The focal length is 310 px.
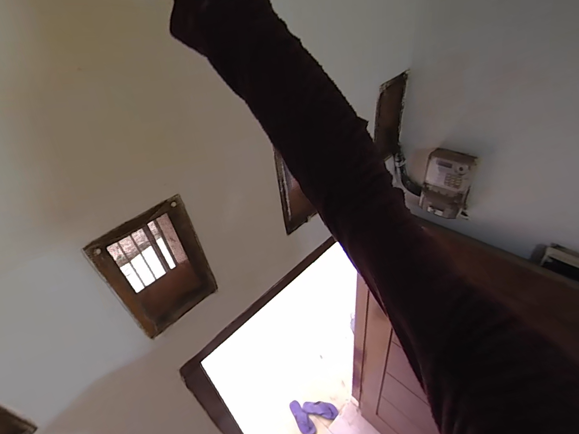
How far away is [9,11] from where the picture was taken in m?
0.395

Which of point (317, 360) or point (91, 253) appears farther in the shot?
point (317, 360)

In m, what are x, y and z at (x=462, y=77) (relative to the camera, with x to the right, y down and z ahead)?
(0.456, -0.371, 0.828)

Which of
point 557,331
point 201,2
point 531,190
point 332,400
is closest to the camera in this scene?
point 201,2

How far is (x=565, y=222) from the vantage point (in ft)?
2.407

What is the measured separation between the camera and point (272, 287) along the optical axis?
819 millimetres

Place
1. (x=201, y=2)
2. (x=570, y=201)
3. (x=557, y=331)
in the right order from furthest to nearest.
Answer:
(x=557, y=331), (x=570, y=201), (x=201, y=2)

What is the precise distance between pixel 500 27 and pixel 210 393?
1130 millimetres

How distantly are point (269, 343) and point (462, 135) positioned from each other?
7.538 feet

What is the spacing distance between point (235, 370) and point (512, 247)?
2.277 meters

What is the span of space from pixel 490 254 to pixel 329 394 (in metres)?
2.020

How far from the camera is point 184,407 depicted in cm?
71.3

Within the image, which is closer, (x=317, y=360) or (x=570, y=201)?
(x=570, y=201)

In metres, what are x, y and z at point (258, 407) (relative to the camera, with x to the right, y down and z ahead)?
(-0.247, 1.503, 2.467)

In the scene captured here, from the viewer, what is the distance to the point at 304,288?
262.4 centimetres

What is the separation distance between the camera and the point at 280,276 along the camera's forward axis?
81.7 centimetres

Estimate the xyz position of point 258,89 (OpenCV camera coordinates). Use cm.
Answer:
(-2.8, -11.5, 28.0)

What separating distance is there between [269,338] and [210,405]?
1867mm

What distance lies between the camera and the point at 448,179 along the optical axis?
891 mm

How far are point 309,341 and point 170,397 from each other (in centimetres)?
209.9

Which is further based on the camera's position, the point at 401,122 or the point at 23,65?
the point at 401,122

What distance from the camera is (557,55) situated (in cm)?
44.1

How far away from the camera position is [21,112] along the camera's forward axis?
0.452m
